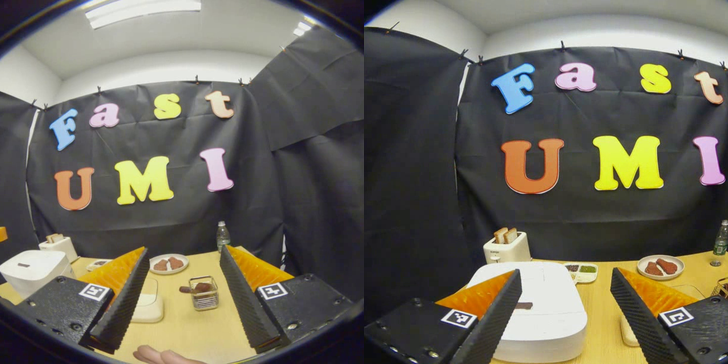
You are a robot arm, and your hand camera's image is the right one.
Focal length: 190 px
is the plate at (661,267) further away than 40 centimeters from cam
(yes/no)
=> yes
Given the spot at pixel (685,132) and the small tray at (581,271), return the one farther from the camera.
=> the spot at pixel (685,132)
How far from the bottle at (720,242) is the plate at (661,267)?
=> 27.8 centimeters
